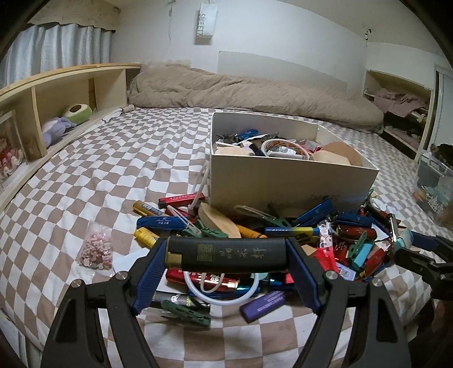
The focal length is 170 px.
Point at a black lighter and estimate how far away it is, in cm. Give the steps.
Pixel: (226, 253)
Opposite edges: (222, 273), (223, 238)
Size in pixels = √((223 - 222)² + (273 - 238)²) = 35 px
Actual size ≈ 2.2 cm
Distance = focal length × actual size / size in pixels = 170 × 2.2 / 35 = 10.7 cm
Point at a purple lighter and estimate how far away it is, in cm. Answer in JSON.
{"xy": [265, 304], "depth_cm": 15.8}
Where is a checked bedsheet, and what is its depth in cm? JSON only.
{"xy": [113, 158], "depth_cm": 39.2}
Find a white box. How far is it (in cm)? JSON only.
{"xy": [294, 181], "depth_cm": 22.9}
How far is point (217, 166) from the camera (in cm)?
21.2
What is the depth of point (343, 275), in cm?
16.8
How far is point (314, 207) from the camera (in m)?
0.241
